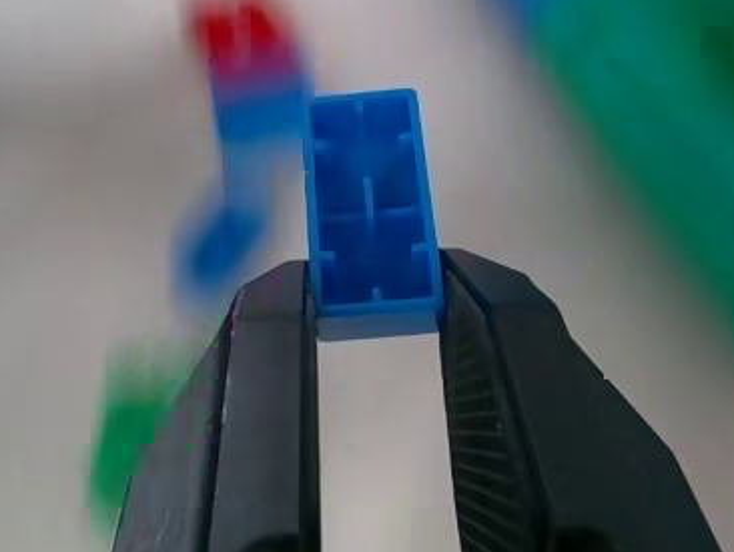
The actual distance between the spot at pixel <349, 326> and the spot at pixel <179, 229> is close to 14 centimetres.
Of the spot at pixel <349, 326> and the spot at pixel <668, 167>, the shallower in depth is the spot at pixel <349, 326>.
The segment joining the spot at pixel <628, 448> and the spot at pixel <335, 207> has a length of 5 centimetres.
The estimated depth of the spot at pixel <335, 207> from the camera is 11 centimetres.
